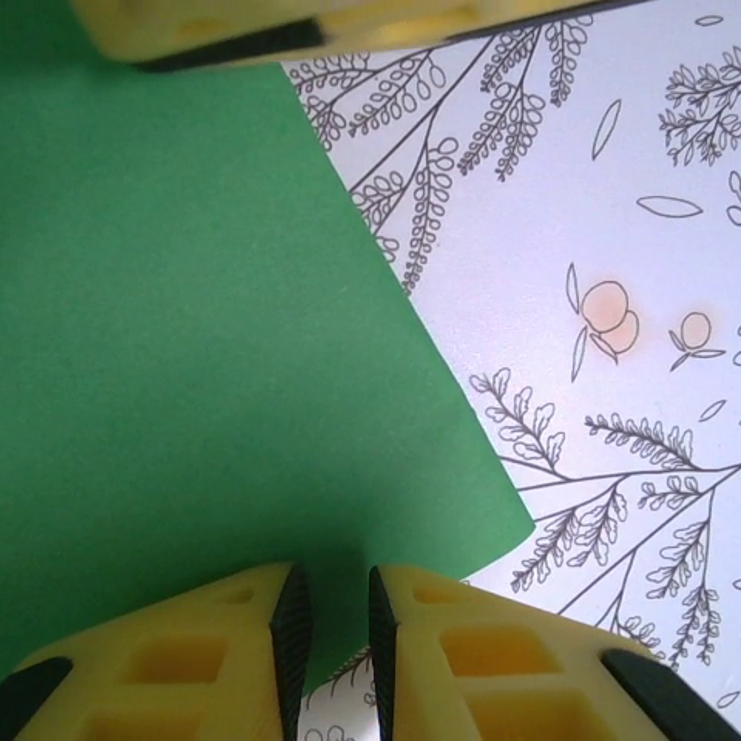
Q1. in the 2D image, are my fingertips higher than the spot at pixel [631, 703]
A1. Yes.

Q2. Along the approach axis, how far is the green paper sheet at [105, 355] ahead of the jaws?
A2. Roughly 0.5 cm.

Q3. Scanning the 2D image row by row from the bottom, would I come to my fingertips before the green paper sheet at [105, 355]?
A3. Yes.

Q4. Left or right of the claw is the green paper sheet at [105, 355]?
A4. Left.

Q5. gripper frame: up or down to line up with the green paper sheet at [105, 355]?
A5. Up.

